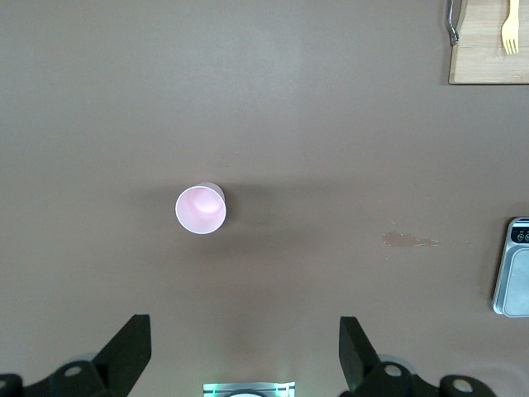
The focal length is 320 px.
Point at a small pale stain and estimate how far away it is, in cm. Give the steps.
Location: (393, 239)
Edge pixels: (383, 239), (431, 239)
Size in pixels = 431 - 383 = 48 px
Physical size ~ 9.5 cm
Distance from the camera = focal length * physical size / size in pixels = 320 * 9.5 / 48 = 63.3 cm
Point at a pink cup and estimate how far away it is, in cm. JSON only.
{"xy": [201, 204], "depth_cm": 56.4}
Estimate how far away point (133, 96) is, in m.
0.518
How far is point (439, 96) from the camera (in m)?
0.537
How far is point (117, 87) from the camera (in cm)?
51.3
